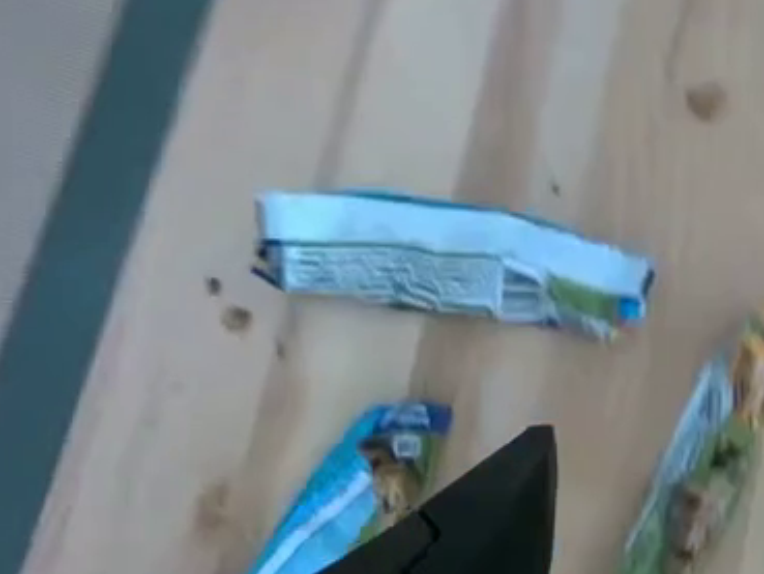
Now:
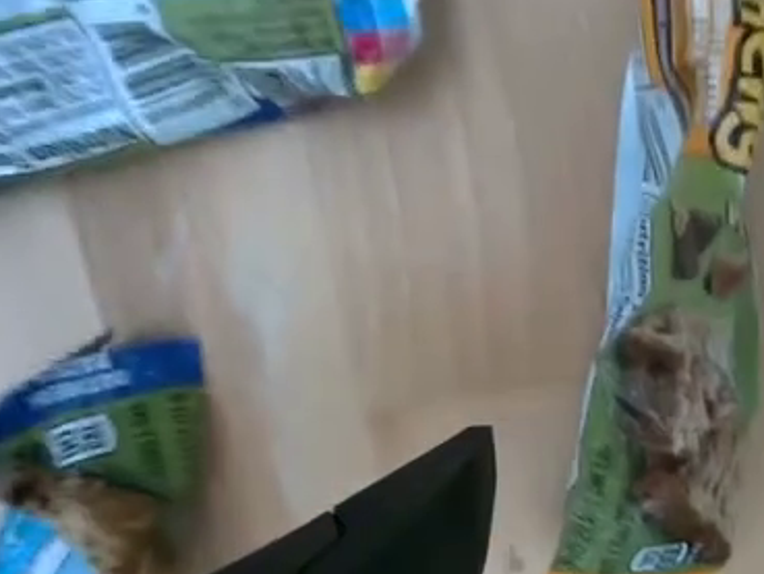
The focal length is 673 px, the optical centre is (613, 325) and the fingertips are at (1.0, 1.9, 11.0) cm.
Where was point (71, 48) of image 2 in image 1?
[490, 270]
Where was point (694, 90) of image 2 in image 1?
[747, 394]
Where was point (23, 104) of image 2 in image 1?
[458, 285]
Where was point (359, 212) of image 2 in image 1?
[563, 381]
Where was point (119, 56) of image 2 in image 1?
[505, 279]
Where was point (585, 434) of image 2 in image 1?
[644, 523]
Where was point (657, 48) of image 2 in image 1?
[735, 371]
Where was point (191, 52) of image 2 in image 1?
[544, 293]
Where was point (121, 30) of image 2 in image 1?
[517, 273]
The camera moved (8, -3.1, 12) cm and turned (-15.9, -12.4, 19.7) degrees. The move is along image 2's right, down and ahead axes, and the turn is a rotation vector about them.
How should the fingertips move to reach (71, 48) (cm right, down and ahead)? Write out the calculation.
Match in image 1: (490, 270)
Lens distortion: small
Corrected for the turn = (490, 270) rotated by (15.9, 12.4, -19.7) degrees = (588, 101)
Parallax in x = 588 - 71 = 517 px
Pixels from centre = 588 - 613 = -25 px
Depth = (focal length · move right - pixels from centre · move ahead) / parallax = (673 · 8 - (-25) · 12) / 517 = (5384 - (-300)) / 517 = 5684 / 517 = 11.0 cm
Right of the camera ≈ -9.0 cm
Down from the camera ≈ -4.6 cm
Offset = (right, down, depth) - fingertips = (-9.0, -4.6, 11.0) - (1.0, 1.9, 11.0) = (-10.0, -6.5, 0.0) cm
Would the fingertips close on that exact spot? no
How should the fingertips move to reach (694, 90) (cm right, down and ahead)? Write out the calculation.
Match in image 1: (747, 394)
Lens distortion: small
Corrected for the turn = (747, 394) rotated by (15.9, 12.4, -19.7) degrees = (894, 126)
Parallax in x = 894 - 694 = 200 px
Pixels from centre = 894 - 613 = 281 px
Depth = (focal length · move right - pixels from centre · move ahead) / parallax = (673 · 8 - 281 · 12) / 200 = (5384 - 3372) / 200 = 2012 / 200 = 10.1 cm
Right of the camera = (x - centre x) · depth / focal length = (694 - 613) · 10.1 / 673 = 1.2 cm
Down from the camera = (y - centre y) · depth / focal length = (90 - 325) · 10.1 / 673 = -3.5 cm
Offset = (right, down, depth) - fingertips = (1.2, -3.5, 10.1) - (1.0, 1.9, 11.0) = (0.2, -5.4, -0.9) cm
Would the fingertips close on that exact spot? no
